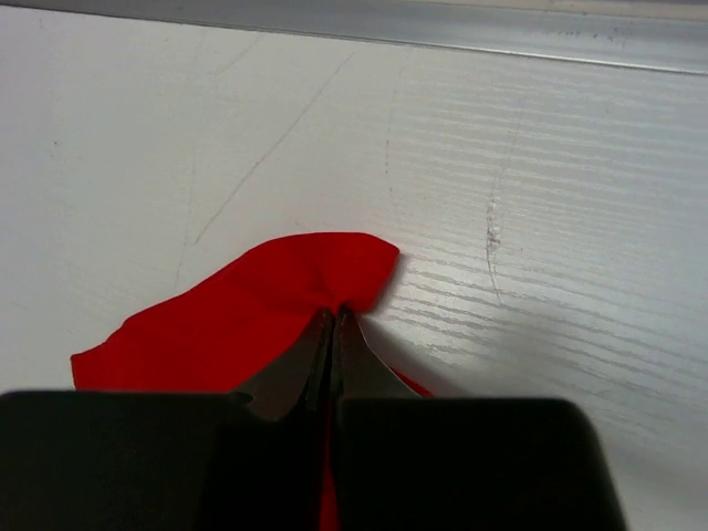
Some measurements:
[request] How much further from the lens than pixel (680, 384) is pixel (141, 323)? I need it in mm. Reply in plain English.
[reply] About 60 mm.
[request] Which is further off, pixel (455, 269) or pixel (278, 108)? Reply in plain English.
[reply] Pixel (278, 108) is deeper.
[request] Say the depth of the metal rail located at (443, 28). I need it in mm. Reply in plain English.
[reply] Approximately 168 mm.
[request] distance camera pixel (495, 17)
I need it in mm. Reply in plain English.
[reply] 163 mm, roughly.
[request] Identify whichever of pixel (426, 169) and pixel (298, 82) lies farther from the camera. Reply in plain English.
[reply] Pixel (298, 82) lies farther out.
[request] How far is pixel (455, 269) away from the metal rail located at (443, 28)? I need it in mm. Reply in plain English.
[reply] Approximately 97 mm.
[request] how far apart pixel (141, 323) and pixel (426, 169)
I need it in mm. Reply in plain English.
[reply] My estimate is 131 mm.
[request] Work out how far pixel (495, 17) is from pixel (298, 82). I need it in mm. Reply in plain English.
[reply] Approximately 81 mm.
